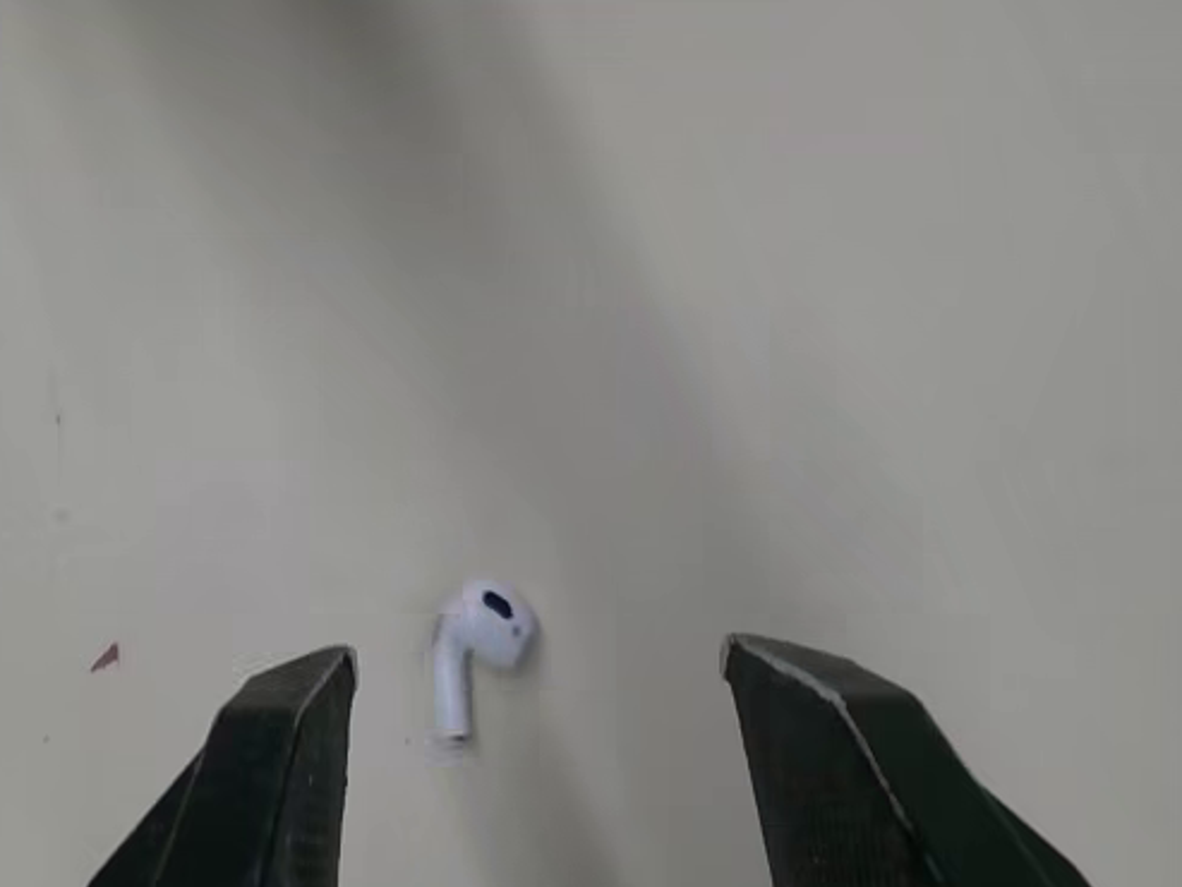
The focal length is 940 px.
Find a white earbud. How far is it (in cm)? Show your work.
Pixel: (487, 624)
Edge pixels: (437, 702), (512, 590)
Size in the image = √((512 − 437)² + (702 − 590)²) = 135 px
Real size ≈ 2.3 cm
Distance from the camera = focal length × real size ÷ size in the image = 940 × 2.3 ÷ 135 = 16.0 cm
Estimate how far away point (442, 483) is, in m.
0.163
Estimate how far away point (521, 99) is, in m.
0.171
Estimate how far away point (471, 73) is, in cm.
17.3
